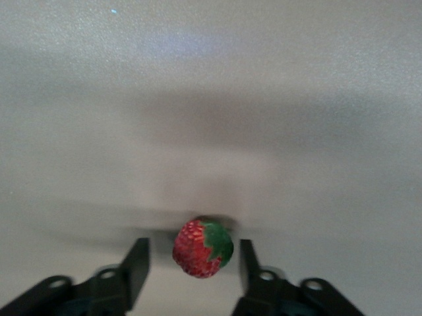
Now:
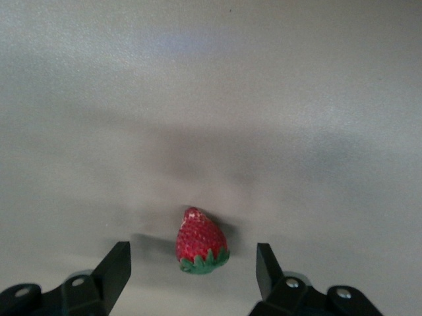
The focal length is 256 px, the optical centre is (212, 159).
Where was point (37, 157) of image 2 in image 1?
[364, 123]
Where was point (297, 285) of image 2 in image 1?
on the gripper
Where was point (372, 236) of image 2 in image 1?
out of view
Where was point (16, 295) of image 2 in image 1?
on the gripper
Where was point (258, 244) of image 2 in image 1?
on the gripper
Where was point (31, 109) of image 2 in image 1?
[368, 71]
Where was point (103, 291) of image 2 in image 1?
on the gripper
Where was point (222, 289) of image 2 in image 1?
out of view
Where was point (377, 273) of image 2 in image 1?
out of view
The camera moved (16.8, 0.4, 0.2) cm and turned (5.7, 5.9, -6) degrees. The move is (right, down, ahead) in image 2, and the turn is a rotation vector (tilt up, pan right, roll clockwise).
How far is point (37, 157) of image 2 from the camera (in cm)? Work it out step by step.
Match in image 1: (364, 123)
Lens distortion: small
Corrected for the turn = (364, 123) rotated by (-5.7, -5.9, 6) degrees = (331, 164)
Disparity in x = 331 - 37 = 294 px
Pixels from centre = 331 - 212 = 119 px
Depth = (focal length · move right - pixels from centre · move ahead) / disparity = (256 · 16.8 - 119 · 0.2) / 294 = (4300.8 - 23.8) / 294 = 4277 / 294 = 14.5 cm
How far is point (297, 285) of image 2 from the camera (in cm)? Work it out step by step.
Match in image 1: it moves with the camera, so can't triangulate
Estimated depth ≈ 10.6 cm
